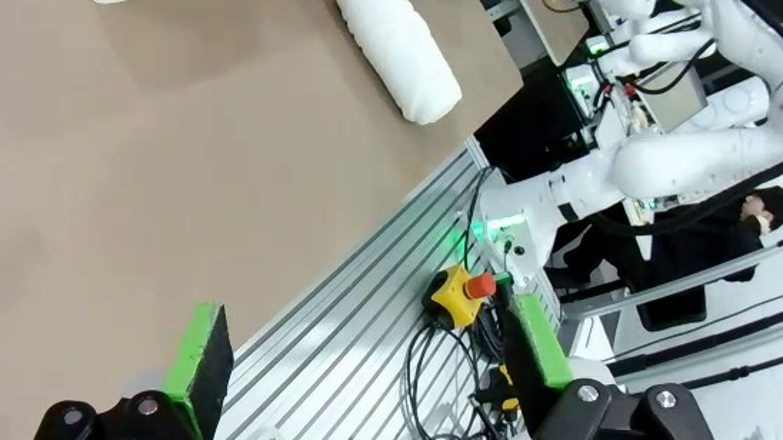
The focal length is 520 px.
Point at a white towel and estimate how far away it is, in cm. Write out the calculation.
Location: (397, 42)
Edge pixels: (370, 65), (428, 28)
Apparent span = √((428 − 370)² + (65 − 28)²) = 69 px
Actual span ≈ 8.8 cm
Distance from the camera = focal length × actual span / apparent span = 520 × 8.8 / 69 = 66.3 cm
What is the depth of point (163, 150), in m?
0.406
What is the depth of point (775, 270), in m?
2.603
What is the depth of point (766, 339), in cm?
199.8
